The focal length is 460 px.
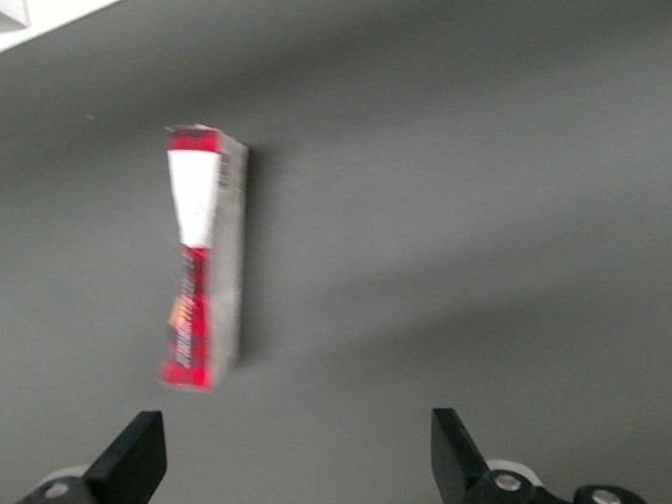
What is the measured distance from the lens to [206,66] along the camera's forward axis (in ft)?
1.470

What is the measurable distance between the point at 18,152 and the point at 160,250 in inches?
6.97

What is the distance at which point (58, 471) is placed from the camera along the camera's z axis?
0.483 m

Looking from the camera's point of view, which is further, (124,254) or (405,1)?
(124,254)

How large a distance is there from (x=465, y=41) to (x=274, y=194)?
231mm

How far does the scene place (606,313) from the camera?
0.448m

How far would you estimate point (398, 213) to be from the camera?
449 mm

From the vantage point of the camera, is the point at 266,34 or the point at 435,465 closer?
the point at 435,465

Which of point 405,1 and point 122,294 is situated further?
point 122,294

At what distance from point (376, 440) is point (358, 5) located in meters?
0.429

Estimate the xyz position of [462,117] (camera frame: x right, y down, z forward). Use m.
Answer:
(0.120, -0.128, 0.440)

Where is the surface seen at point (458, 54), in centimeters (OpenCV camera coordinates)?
(11.5, -18.5, 43.7)

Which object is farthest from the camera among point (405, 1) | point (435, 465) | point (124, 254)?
point (124, 254)

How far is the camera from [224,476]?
47.7 cm

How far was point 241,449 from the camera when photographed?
0.474 metres

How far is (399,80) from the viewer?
1.447 feet

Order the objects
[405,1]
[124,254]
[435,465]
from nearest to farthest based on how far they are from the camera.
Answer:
[435,465]
[405,1]
[124,254]

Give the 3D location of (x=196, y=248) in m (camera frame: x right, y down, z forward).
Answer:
(-0.110, -0.003, 0.359)

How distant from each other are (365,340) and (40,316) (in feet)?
1.126

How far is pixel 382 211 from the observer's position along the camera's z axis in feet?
1.477

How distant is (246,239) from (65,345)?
0.745 ft

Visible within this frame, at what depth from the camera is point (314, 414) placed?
467 mm

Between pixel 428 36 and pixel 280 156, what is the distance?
7.04 inches
